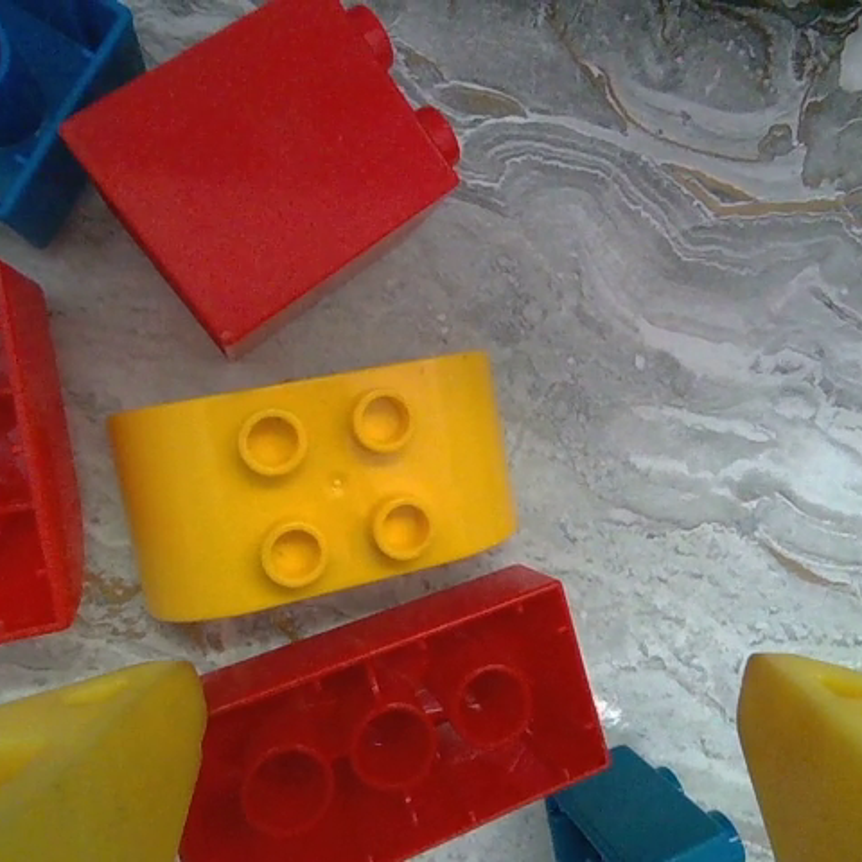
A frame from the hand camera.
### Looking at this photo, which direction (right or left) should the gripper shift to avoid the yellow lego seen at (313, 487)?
Right

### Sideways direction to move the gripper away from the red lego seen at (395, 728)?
Right

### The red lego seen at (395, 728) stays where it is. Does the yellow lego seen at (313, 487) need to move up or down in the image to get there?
Down

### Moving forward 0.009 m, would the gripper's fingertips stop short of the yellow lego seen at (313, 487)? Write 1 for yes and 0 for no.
1

